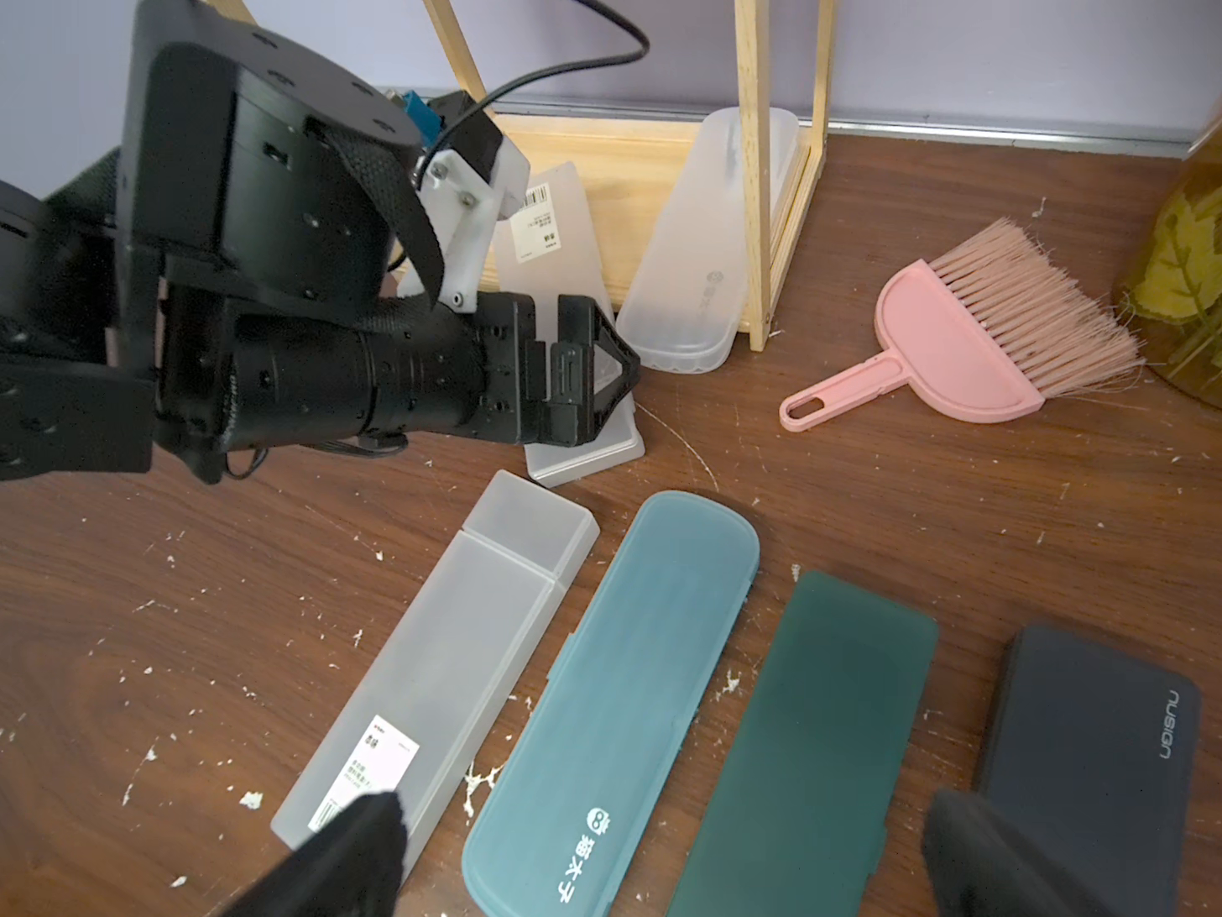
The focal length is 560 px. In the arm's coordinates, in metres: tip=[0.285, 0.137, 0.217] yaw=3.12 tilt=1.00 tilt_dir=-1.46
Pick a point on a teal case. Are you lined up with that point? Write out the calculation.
Teal case: at (557, 830)
Going straight down, the gripper lands at: (723, 846)
Gap right in the picture ≈ -0.079 m
Gap up in the picture ≈ 0.004 m
Picture right, in the arm's axes = (cos(yaw), sin(yaw)) = (cos(3.12), sin(3.12)) = (-1.000, 0.022)
Picture up, in the arm's axes = (-sin(yaw), cos(yaw)) = (-0.022, -1.000)
Move = gap right × picture right + gap up × picture up = -0.079 × (-1.000, 0.022) + 0.004 × (-0.022, -1.000) = (0.079, -0.006) m
Target = tip + move = (0.285, 0.137) + (0.079, -0.006) = (0.364, 0.131) m
Distance to move = √(0.079² + (-0.006)²) = 0.079 m
Lined up (within 0.02 m)? 0.079 ≥ 0.02, so no
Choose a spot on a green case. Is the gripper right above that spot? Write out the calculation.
Green case: at (786, 851)
Going straight down, the gripper lands at: (723, 846)
Gap right in the picture ≈ 0.027 m
Gap up in the picture ≈ -0.002 m
Picture right, in the arm's axes = (cos(yaw), sin(yaw)) = (cos(3.12), sin(3.12)) = (-1.000, 0.022)
Picture up, in the arm's axes = (-sin(yaw), cos(yaw)) = (-0.022, -1.000)
Move = gap right × picture right + gap up × picture up = 0.027 × (-1.000, 0.022) + (-0.002) × (-0.022, -1.000) = (-0.027, 0.003) m
Target = tip + move = (0.285, 0.137) + (-0.027, 0.003) = (0.258, 0.140) m
Distance to move = √((-0.027)² + 0.003²) = 0.027 m
Lined up (within 0.02 m)? 0.027 ≥ 0.02, so no
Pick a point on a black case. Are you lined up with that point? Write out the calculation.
Black case: at (1083, 774)
Going straight down, the gripper lands at: (723, 846)
Gap right in the picture ≈ 0.150 m
Gap up in the picture ≈ 0.025 m
Picture right, in the arm's axes = (cos(yaw), sin(yaw)) = (cos(3.12), sin(3.12)) = (-1.000, 0.022)
Picture up, in the arm's axes = (-sin(yaw), cos(yaw)) = (-0.022, -1.000)
Move = gap right × picture right + gap up × picture up = 0.150 × (-1.000, 0.022) + 0.025 × (-0.022, -1.000) = (-0.151, -0.022) m
Target = tip + move = (0.285, 0.137) + (-0.151, -0.022) = (0.134, 0.115) m
Distance to move = √((-0.151)² + (-0.022)²) = 0.153 m
Lined up (within 0.02 m)? 0.153 ≥ 0.02, so no
